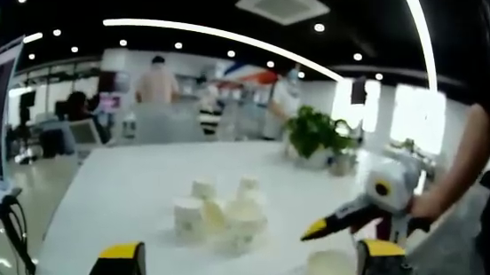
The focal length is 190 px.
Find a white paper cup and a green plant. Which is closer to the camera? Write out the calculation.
White paper cup: pixel (202, 186), depth ≈ 42.2 cm
Green plant: pixel (312, 129), depth ≈ 81.0 cm
Depths: 42.2 < 81.0
Closer to the camera: white paper cup
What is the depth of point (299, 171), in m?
0.850
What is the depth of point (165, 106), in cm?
110.1
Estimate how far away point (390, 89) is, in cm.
397.4
